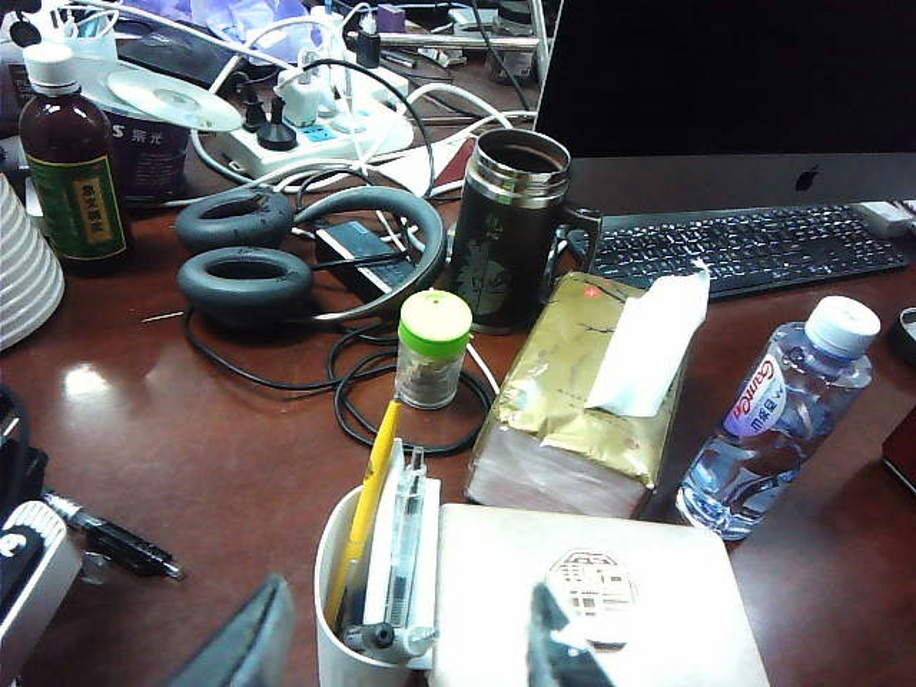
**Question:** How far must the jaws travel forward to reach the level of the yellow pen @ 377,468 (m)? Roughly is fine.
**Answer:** 0.16 meters

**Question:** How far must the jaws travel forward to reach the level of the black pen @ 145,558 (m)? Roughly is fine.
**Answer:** 0.18 meters

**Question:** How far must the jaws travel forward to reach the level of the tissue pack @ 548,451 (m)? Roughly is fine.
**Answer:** 0.23 meters

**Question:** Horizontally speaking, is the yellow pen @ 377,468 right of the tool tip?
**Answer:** no

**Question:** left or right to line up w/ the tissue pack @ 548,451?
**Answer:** right

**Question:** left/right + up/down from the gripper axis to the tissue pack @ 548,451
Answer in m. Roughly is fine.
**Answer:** right by 0.05 meters, then down by 0.17 meters

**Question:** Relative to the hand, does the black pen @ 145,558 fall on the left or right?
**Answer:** left

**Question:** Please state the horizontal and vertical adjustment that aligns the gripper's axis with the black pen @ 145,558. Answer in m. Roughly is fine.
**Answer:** left by 0.18 meters, then down by 0.21 meters

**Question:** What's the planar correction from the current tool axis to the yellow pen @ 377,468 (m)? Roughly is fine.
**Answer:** left by 0.04 meters, then down by 0.13 meters

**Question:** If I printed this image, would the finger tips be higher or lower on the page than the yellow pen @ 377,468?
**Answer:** lower

